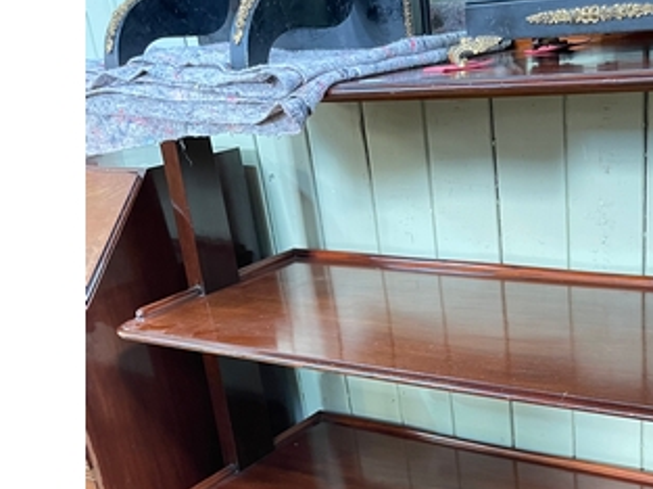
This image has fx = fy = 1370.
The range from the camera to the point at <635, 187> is 228 cm.
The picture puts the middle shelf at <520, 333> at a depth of 219 cm.
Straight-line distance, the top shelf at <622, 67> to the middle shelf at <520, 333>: 49 cm.
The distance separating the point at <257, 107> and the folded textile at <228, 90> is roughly 7 cm.
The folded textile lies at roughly 206 cm from the camera.
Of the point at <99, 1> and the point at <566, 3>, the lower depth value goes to the point at <566, 3>.
